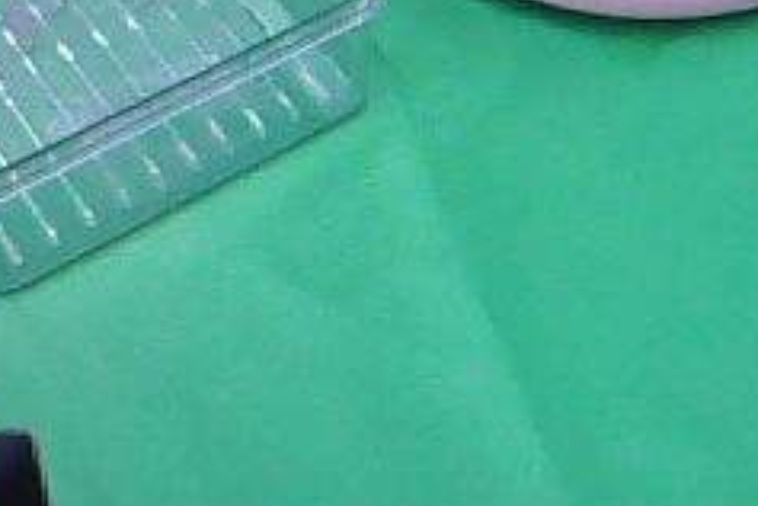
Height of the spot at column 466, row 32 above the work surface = 0.0 cm
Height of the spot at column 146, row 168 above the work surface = 2.3 cm
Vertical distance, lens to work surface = 35.6 cm
